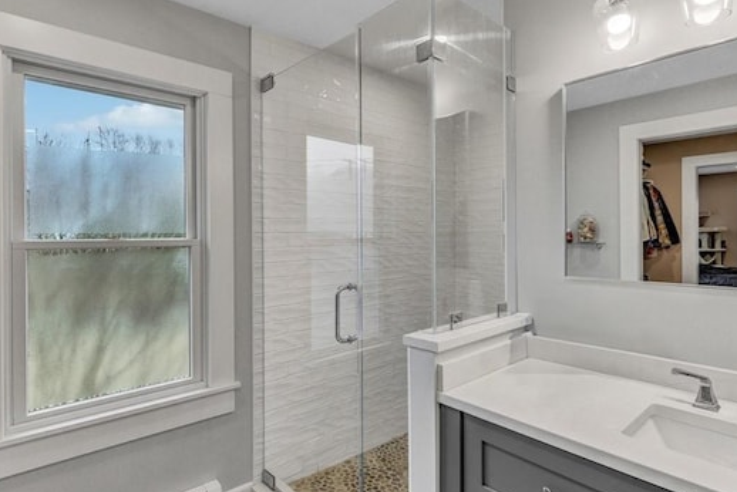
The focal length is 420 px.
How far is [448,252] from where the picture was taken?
1.56 m

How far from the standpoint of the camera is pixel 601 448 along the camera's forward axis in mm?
976

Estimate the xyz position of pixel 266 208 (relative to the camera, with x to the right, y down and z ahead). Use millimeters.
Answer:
(-531, -196, 2160)

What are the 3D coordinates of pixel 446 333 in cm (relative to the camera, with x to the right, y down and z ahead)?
(26, 29, 145)

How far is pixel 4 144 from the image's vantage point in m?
1.44

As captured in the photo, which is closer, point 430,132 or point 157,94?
point 430,132

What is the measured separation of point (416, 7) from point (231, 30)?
1.00 meters

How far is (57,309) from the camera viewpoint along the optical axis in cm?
161

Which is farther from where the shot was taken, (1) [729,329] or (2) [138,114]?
(2) [138,114]

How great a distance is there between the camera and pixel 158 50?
5.87 ft

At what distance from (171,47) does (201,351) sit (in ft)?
4.61

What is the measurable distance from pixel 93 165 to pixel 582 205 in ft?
6.37

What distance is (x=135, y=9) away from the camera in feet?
5.64

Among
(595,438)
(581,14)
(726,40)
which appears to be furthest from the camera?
(581,14)

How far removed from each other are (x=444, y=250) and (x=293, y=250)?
3.03ft

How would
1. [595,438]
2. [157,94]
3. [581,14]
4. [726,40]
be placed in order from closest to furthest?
[595,438]
[726,40]
[581,14]
[157,94]

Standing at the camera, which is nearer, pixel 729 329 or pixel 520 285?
pixel 729 329

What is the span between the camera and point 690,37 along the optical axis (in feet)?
4.38

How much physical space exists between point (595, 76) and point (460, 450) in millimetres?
1341

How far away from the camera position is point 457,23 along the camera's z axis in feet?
5.19

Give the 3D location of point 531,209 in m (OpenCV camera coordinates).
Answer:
(0.65, -0.15, 1.74)

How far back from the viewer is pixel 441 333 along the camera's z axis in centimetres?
144

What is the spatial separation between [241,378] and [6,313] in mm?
1012
